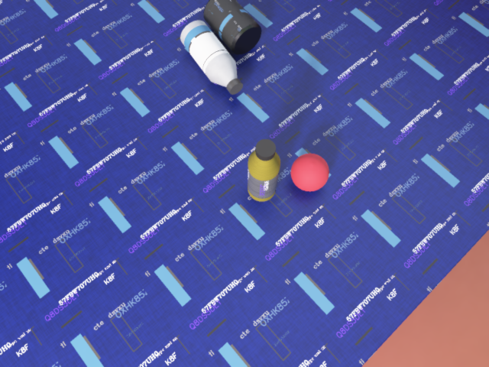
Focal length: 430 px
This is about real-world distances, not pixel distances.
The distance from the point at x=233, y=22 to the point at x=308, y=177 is 14 in.
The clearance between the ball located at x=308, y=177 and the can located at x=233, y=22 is 11 in.
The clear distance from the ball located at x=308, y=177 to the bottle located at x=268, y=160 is 1 in.
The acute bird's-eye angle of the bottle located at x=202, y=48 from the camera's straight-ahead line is 33°.
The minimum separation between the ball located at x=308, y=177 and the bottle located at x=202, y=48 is 7 in.
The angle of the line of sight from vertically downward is 23°.
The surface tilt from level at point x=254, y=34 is 90°.
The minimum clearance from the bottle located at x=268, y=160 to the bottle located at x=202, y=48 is 7 in.
